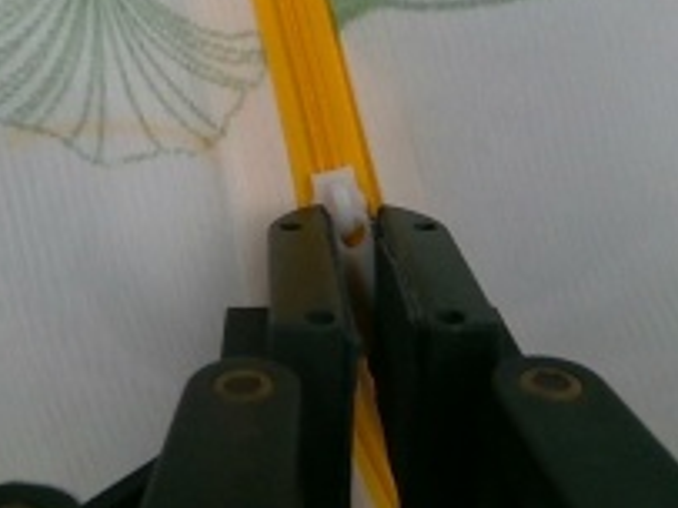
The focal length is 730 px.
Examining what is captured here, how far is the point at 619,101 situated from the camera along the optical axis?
4.69 inches

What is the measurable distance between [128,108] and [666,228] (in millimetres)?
89

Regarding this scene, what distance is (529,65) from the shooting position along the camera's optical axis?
117mm

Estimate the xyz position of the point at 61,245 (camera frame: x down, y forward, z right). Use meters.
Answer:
(-0.001, 0.110, -0.043)

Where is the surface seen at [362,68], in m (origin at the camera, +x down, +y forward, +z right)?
(-0.029, 0.113, 0.004)

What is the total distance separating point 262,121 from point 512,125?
0.040 metres

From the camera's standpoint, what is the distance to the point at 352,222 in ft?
0.332

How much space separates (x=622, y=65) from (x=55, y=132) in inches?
3.57

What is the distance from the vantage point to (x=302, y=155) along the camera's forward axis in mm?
107

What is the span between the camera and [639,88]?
119 millimetres

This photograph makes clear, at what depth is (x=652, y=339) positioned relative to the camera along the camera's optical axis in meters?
0.124

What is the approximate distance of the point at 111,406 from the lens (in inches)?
4.44

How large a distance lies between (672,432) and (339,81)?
0.076 meters

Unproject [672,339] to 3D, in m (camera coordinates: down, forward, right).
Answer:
(0.014, 0.125, 0.055)

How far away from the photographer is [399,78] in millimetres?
114

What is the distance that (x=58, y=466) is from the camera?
10.9 centimetres

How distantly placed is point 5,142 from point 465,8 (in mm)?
74
